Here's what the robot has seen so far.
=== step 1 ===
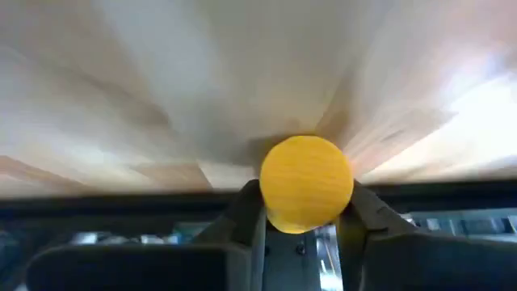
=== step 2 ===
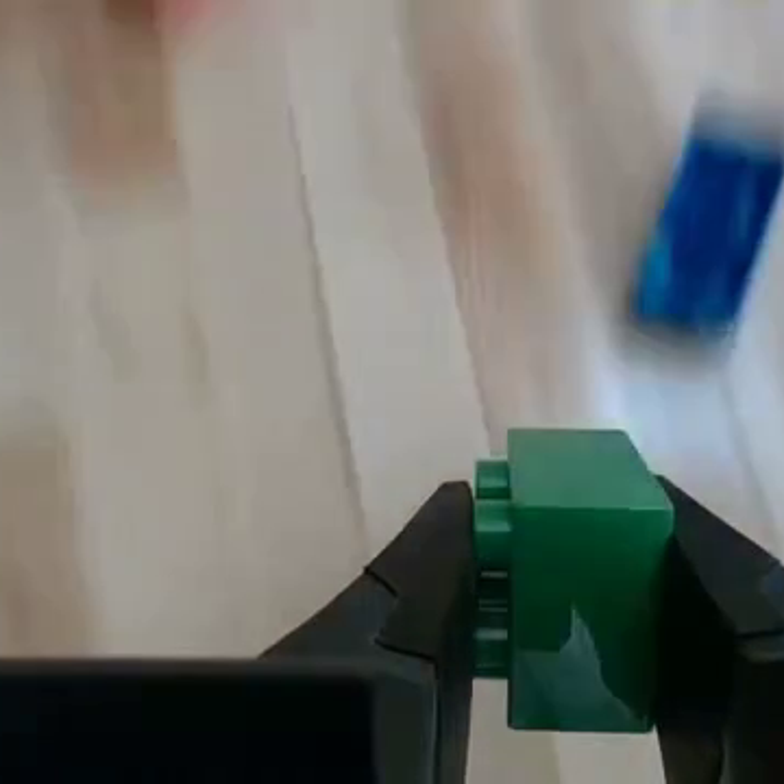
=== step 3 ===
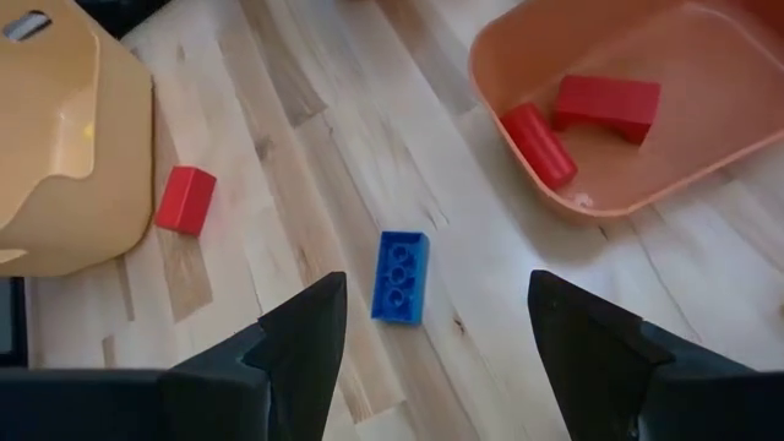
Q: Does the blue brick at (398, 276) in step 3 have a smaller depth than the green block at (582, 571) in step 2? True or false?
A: False.
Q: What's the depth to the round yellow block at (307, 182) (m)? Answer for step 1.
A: 0.084 metres.
